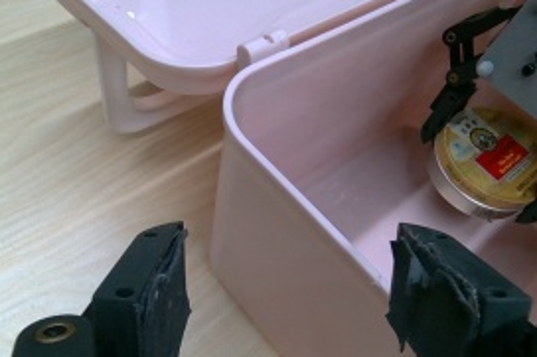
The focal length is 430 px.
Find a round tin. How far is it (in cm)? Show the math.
Location: (490, 160)
Opposite edges: (448, 124), (526, 202)
Span in the image = √((526 − 448)² + (202 − 124)²) = 110 px
True span ≈ 6.4 cm
Distance from the camera = focal length × true span ÷ span in the image = 430 × 6.4 ÷ 110 = 25.0 cm
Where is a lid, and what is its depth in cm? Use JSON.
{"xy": [176, 34], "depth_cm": 20.7}
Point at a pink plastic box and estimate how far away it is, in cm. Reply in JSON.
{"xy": [326, 180], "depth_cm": 29.4}
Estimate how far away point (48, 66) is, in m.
0.306
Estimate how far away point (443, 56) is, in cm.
27.3
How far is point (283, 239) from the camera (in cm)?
15.5
